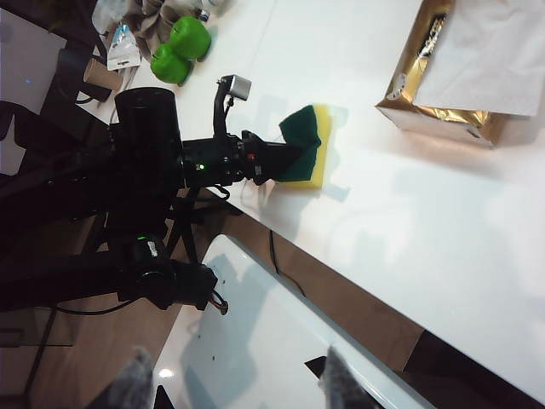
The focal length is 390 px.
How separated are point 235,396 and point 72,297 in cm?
23.6

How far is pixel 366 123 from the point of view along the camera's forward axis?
44.2 centimetres

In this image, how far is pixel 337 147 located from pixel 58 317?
399.1 cm

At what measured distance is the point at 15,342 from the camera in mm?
3452

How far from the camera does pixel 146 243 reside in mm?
519

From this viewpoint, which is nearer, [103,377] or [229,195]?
[229,195]

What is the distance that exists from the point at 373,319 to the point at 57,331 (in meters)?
3.40

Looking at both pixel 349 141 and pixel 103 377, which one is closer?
pixel 349 141

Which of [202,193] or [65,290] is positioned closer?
[65,290]

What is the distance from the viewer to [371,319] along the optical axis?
129.0 centimetres

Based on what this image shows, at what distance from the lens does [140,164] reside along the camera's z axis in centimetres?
41.5

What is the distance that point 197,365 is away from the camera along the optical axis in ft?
1.87

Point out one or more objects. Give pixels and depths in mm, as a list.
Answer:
- sponge (306, 145): 489 mm

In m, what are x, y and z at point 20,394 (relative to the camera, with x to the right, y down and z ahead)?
(-2.486, 1.849, 3.732)

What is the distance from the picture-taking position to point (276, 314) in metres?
0.48

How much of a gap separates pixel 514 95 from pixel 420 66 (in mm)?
77

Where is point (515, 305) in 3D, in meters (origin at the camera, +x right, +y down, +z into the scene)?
(0.177, 0.076, 0.289)

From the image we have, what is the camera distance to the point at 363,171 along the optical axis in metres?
0.43
